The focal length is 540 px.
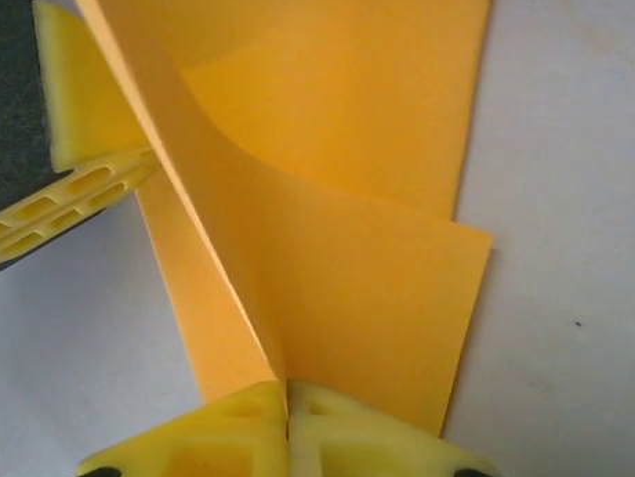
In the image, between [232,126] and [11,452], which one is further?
[11,452]

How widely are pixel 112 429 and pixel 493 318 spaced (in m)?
0.113

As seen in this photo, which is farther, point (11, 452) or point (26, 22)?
point (11, 452)

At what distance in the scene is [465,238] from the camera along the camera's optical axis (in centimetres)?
9.0

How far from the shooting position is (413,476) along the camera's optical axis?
6.7 cm

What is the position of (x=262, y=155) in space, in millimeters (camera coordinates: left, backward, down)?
(11, -111, -17)

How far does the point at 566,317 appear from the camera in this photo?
0.269ft

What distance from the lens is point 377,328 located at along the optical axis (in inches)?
3.81

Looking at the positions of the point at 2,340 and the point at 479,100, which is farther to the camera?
the point at 2,340

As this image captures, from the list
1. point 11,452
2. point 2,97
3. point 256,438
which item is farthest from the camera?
point 11,452

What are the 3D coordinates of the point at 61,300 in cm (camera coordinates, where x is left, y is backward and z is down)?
(8.2, -16.9, 2.0)

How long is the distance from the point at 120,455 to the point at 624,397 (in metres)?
0.068

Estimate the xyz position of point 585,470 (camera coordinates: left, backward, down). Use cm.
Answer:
(-3.8, -8.1, 3.3)

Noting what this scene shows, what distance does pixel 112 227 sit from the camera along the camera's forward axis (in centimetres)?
15.3

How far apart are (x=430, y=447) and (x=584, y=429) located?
0.026 metres

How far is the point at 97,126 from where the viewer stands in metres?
0.105

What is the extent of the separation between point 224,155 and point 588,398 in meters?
0.074

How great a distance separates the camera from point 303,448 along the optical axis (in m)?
0.070

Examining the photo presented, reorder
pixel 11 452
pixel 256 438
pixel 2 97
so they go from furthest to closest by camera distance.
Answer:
pixel 11 452, pixel 2 97, pixel 256 438

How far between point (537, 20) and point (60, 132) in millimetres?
86

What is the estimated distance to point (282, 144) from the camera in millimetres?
109

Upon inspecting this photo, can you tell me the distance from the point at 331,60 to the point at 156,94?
0.034 metres

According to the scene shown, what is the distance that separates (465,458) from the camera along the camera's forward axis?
69 mm
